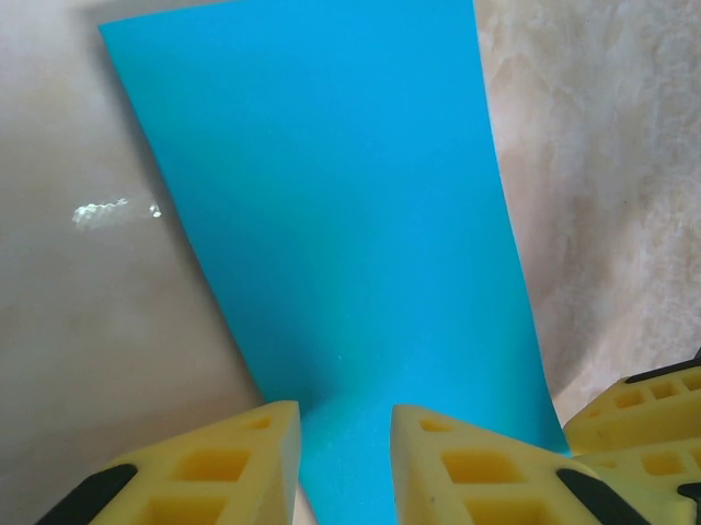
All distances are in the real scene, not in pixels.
Between the point at <602, 101> and the point at <128, 473>, what's the distance?
approx 24.1cm
What depth does the camera see the point at <507, 171> at?
Around 15.7cm.
Depth estimate for the point at <244, 501>, please.
It's roughly 5.6cm from the lens.
Please tell me the depth of the point at <602, 101> as seen from the camera.
Around 20.7cm.
